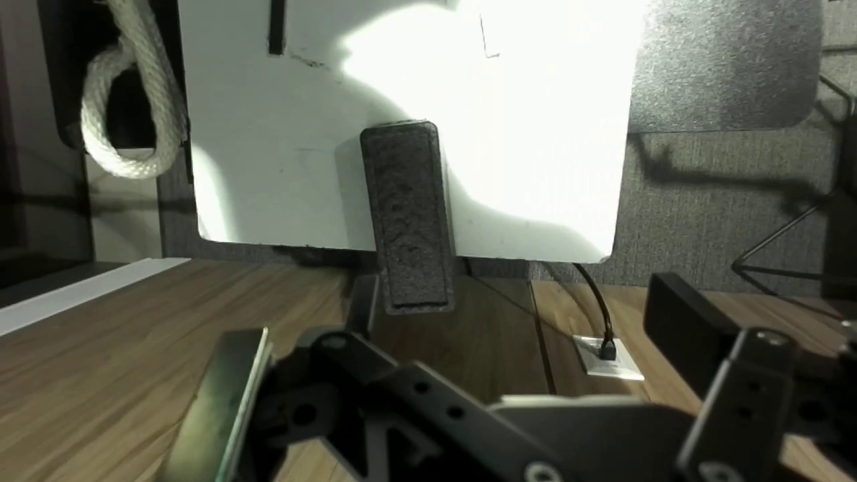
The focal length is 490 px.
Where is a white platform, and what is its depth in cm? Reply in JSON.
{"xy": [385, 62], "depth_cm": 32.0}
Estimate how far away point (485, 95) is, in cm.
31.5
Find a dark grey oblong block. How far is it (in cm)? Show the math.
Pixel: (400, 146)
Edge pixels: (397, 124), (423, 312)
Size in pixels = √((423 - 397)² + (312 - 124)²) = 190 px
Physical size ≈ 12.3 cm
Distance from the camera = focal length × physical size / size in pixels = 490 × 12.3 / 190 = 31.7 cm
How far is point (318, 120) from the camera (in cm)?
33.5
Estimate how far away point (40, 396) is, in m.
0.63
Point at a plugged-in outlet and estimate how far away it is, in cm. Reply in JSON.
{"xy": [620, 369], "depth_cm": 77.4}
